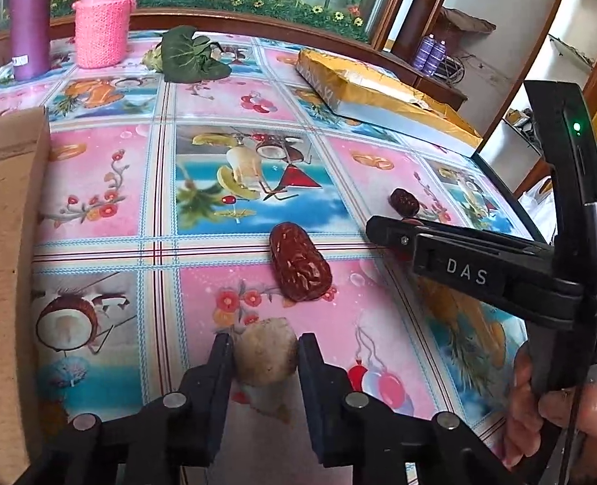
Quick one: depth of the point at column 148, row 427?
=> about 2.3 inches
Estimate depth: the point at column 35, row 177.
=> about 4.8 inches
Is the point at column 298, row 48 more in the foreground than the point at column 64, row 138? True or false?
=> false
Looking at this photo, would you say the point at column 263, row 444 is nearer to the camera than the point at column 442, row 312? True or false?
=> true
How far back from the lens is the point at column 163, row 357?
=> about 4.5 inches
distance the point at column 298, row 48 and the point at column 442, row 312
=> about 21.0 inches
